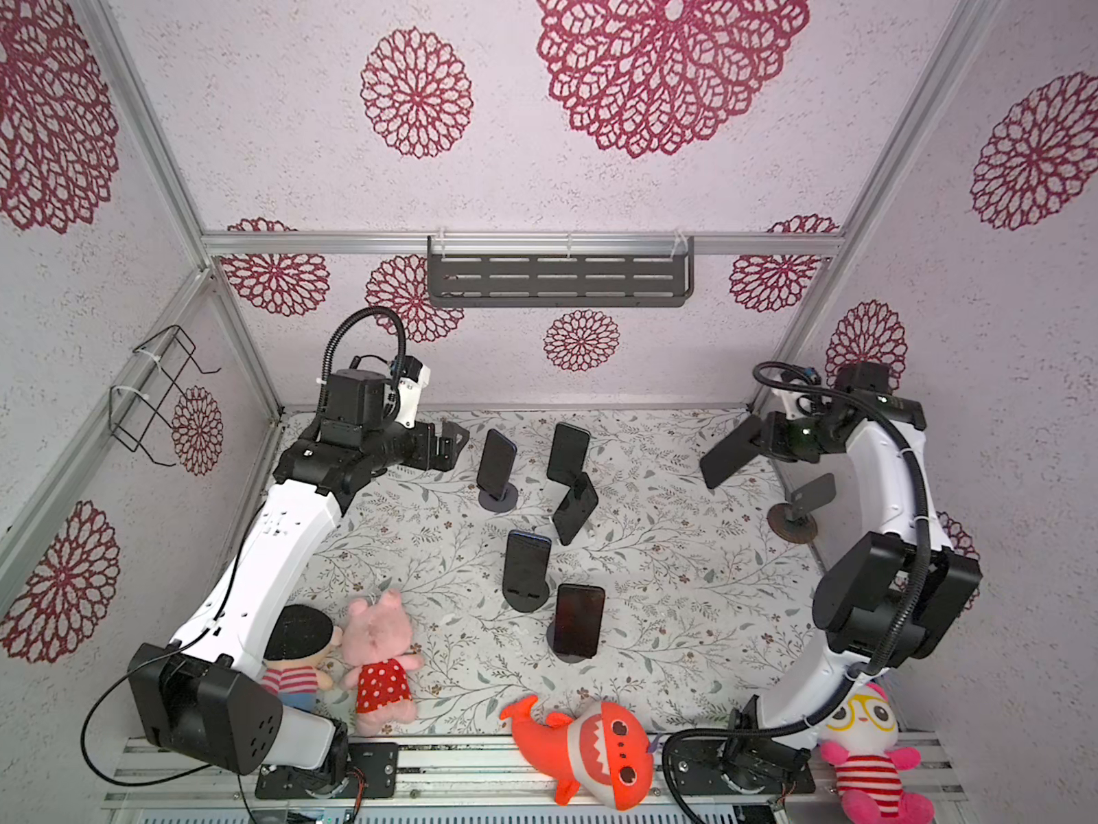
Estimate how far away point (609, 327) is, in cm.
112.4
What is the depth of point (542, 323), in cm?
111.5
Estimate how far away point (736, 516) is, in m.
1.048
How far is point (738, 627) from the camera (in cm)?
89.8
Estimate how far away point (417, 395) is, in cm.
68.3
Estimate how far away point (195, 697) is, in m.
0.448
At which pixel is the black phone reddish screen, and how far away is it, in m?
(579, 613), 0.790 m
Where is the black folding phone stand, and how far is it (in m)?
(569, 516), 1.104 m
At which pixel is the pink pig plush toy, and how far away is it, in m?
(377, 630), 0.817 m
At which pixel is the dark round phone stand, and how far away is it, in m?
(571, 658), 0.846 m
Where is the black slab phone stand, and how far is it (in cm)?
(523, 589), 88.9 cm
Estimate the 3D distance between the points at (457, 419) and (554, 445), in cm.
30.4
